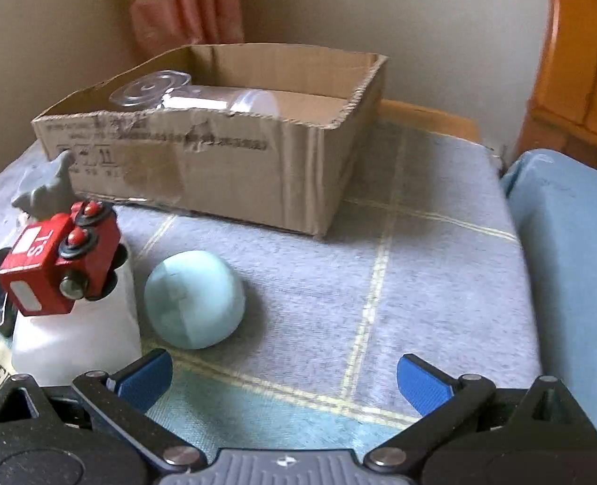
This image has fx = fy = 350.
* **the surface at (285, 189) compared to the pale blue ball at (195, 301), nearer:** the pale blue ball at (195, 301)
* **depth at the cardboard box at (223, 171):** 8.1 inches
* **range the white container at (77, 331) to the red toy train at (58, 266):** 1.2 inches
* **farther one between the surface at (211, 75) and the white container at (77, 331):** the surface at (211, 75)
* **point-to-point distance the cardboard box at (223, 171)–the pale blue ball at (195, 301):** 3.3 inches
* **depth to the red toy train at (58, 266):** 4.5 inches
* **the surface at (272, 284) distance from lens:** 7.8 inches
